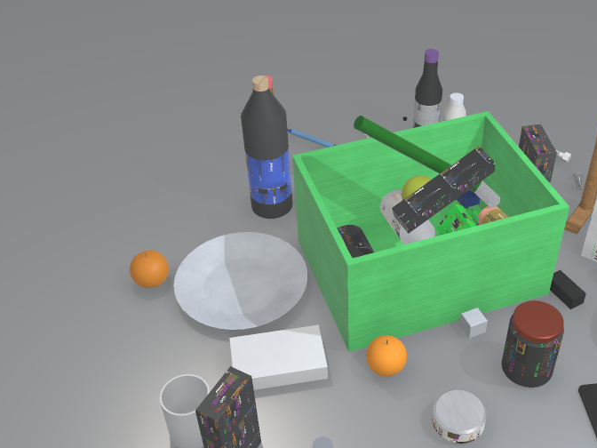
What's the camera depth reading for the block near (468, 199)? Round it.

1.5 m

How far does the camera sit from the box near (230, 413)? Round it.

1.2 m

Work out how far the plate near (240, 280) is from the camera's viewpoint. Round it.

1.6 m

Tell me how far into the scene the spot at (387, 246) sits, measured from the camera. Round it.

1.6 m

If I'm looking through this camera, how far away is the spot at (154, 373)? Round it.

1.4 m

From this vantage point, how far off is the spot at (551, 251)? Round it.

1.4 m

